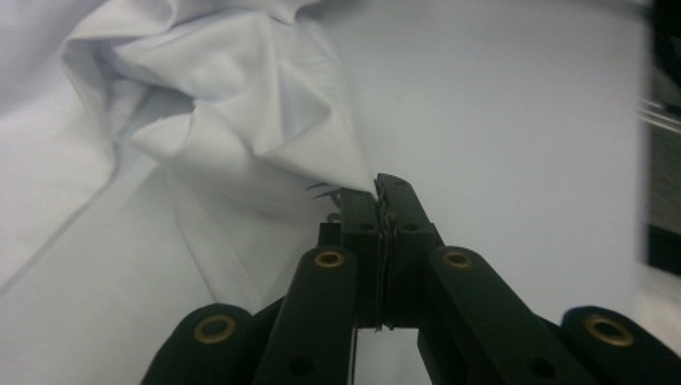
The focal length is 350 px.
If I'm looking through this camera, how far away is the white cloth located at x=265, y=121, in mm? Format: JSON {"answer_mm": 116}
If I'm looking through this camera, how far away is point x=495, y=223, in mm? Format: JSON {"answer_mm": 145}
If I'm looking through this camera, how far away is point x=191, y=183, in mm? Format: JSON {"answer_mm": 136}
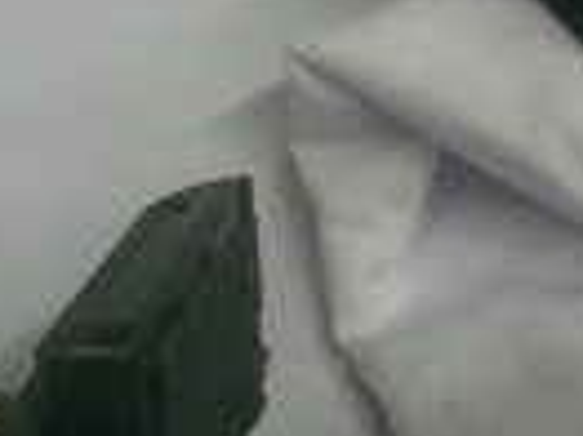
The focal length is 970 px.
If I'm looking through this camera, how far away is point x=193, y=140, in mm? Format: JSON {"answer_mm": 141}
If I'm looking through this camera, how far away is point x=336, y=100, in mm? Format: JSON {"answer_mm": 118}
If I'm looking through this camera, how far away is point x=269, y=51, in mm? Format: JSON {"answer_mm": 149}
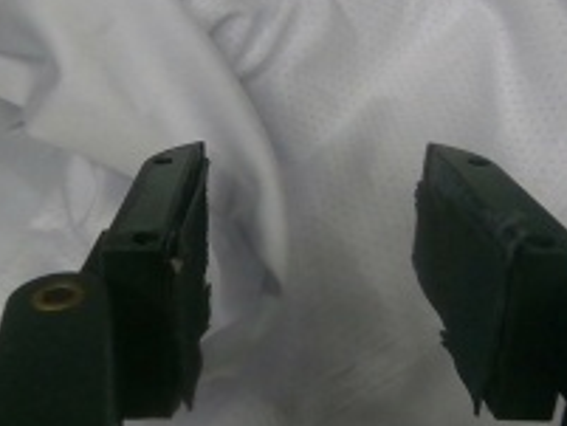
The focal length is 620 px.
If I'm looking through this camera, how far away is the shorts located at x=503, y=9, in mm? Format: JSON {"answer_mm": 163}
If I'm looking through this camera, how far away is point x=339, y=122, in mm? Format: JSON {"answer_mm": 152}
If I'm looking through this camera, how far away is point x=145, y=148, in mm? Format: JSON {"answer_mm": 110}
